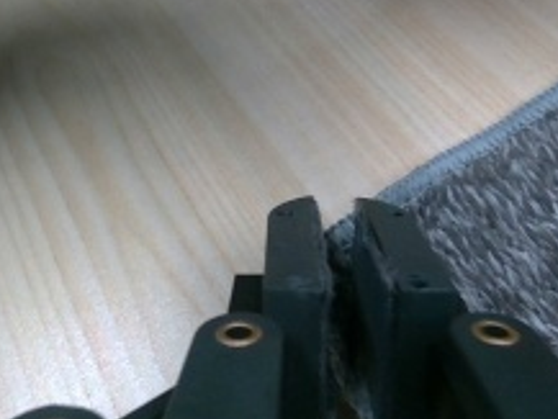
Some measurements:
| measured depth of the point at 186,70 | 14.5 cm. |
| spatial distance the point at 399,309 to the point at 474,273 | 4.9 cm. |
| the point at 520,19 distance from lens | 15.0 cm. |
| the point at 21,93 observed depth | 14.3 cm. |
